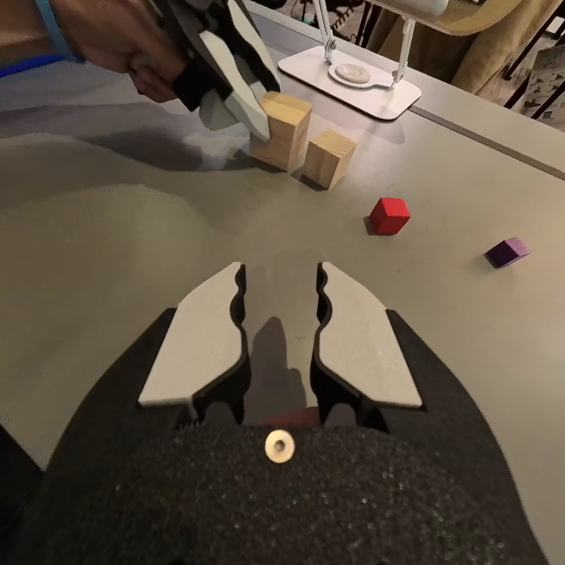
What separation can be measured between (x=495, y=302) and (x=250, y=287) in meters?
0.227

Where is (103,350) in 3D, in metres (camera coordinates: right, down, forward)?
(-0.120, 0.046, 0.159)

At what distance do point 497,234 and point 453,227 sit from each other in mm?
53

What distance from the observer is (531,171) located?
1.139 ft

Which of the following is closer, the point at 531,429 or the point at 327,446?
the point at 327,446

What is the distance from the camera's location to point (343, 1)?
201.4 centimetres

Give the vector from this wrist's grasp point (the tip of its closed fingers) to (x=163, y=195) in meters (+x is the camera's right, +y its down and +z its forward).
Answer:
(-0.116, -0.076, 0.090)

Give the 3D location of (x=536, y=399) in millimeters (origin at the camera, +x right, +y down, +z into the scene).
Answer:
(193, 89, 180)

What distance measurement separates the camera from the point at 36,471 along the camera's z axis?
133mm

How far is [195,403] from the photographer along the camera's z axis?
62mm

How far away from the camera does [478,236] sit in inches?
10.35

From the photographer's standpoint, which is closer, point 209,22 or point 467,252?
point 209,22

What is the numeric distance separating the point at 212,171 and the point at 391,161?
231 mm

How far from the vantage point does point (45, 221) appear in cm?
20.1

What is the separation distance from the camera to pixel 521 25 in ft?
3.061

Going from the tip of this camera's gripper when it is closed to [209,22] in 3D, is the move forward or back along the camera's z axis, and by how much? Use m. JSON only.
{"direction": "forward", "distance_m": 0.050}

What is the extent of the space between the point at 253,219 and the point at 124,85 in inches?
11.16

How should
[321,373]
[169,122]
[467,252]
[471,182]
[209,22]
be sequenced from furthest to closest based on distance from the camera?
[471,182] → [169,122] → [467,252] → [209,22] → [321,373]

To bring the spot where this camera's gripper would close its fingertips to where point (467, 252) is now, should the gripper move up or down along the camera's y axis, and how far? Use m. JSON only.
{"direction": "up", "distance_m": 0.022}

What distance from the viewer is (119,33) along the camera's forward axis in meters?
0.195

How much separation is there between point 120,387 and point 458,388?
0.092m

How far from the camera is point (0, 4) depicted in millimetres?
178

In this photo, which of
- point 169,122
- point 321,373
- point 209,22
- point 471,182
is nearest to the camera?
point 321,373

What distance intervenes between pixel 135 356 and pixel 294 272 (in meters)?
0.150

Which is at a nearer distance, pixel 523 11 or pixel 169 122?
pixel 169 122

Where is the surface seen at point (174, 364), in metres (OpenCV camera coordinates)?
(-0.032, 0.024, 0.071)

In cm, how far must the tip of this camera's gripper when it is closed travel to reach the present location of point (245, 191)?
14.4
